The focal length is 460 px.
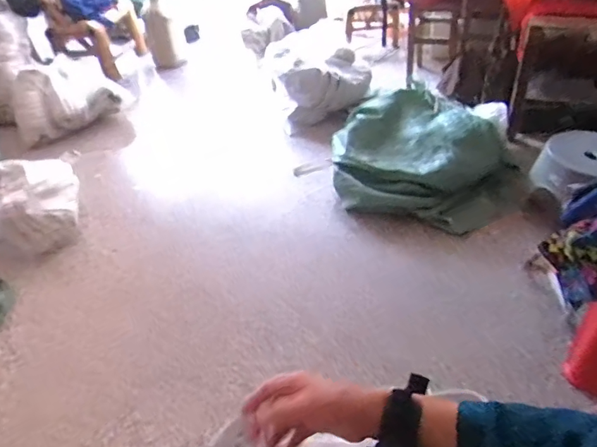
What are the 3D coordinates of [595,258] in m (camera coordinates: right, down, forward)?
(0.623, 0.074, 0.959)

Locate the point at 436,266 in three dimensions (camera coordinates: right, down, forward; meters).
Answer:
(0.422, 0.133, 1.412)

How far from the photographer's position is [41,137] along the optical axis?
207.1 centimetres

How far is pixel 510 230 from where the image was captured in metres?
1.305

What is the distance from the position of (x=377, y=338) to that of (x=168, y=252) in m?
0.734

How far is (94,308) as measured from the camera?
53.50 inches

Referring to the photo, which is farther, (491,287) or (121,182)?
(121,182)

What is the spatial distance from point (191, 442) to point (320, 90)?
1486 millimetres

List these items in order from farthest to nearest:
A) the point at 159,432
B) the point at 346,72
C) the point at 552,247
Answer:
the point at 346,72 > the point at 552,247 > the point at 159,432

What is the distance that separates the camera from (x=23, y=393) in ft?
3.895

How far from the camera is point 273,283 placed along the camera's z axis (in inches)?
55.67

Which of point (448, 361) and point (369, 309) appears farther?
point (369, 309)

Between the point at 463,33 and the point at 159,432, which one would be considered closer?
the point at 159,432

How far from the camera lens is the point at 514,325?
1.143m

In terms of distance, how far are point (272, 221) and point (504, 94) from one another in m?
1.293

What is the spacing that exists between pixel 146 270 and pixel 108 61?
1.586 metres

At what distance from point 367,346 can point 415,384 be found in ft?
2.281

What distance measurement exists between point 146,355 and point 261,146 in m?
1.172

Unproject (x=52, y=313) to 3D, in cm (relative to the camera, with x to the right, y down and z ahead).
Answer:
(-70.9, 26.0, 135.2)

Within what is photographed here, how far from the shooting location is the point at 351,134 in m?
1.641

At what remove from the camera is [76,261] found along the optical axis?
1511 mm

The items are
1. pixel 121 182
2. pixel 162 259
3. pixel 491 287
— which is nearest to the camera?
pixel 491 287

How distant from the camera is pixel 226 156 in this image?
7.492ft
